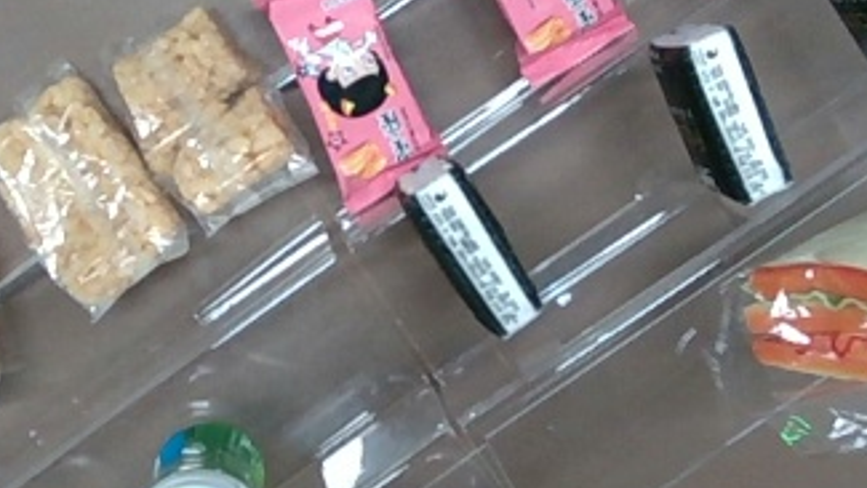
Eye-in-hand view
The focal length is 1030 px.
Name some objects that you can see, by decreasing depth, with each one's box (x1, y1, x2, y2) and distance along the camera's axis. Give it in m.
black white wrapped snack: [397, 157, 542, 336]; 0.425 m
black white wrapped snack: [651, 24, 792, 205]; 0.421 m

